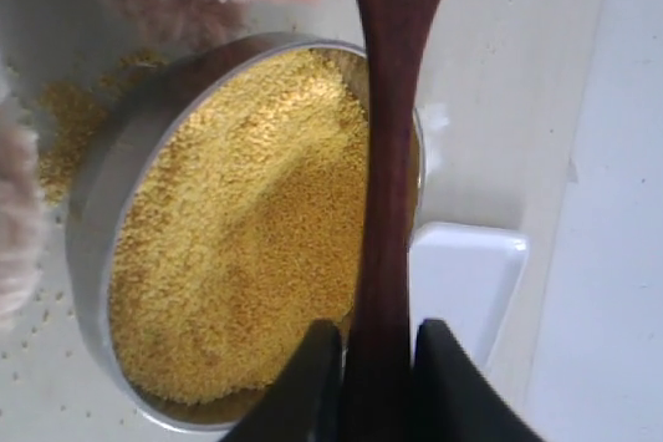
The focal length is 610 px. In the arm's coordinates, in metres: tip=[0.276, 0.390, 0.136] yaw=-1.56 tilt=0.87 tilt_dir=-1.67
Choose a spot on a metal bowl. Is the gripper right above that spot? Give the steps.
Metal bowl: at (91, 216)
Going straight down, the gripper lands at: (85, 195)
Error right in the picture ≈ -0.009 m
Error up in the picture ≈ 0.004 m
Picture right, in the arm's axes = (cos(yaw), sin(yaw)) = (cos(-1.56), sin(-1.56)) = (0.011, -1.000)
Picture up, in the arm's axes = (-sin(yaw), cos(yaw)) = (1.000, 0.011)
Move = error right × picture right + error up × picture up = -0.009 × (0.011, -1.000) + 0.004 × (1.000, 0.011) = (0.004, 0.009) m
Target = tip + move = (0.276, 0.390) + (0.004, 0.009) = (0.280, 0.399) m
Distance to move = √(0.004² + 0.009²) = 0.010 m
Lined up (within 0.02 m)? 0.010 < 0.02, so yes
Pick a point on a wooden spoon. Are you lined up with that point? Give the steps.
Wooden spoon: at (386, 177)
Going straight down, the gripper lands at: (85, 195)
Error right in the picture ≈ 0.000 m
Error up in the picture ≈ 0.039 m
Picture right, in the arm's axes = (cos(yaw), sin(yaw)) = (cos(-1.56), sin(-1.56)) = (0.011, -1.000)
Picture up, in the arm's axes = (-sin(yaw), cos(yaw)) = (1.000, 0.011)
Move = error right × picture right + error up × picture up = 0.000 × (0.011, -1.000) + 0.039 × (1.000, 0.011) = (0.039, 0.000) m
Target = tip + move = (0.276, 0.390) + (0.039, 0.000) = (0.315, 0.390) m
Distance to move = √(0.039² + 0.000²) = 0.039 m
Lined up (within 0.02 m)? 0.039 ≥ 0.02, so no
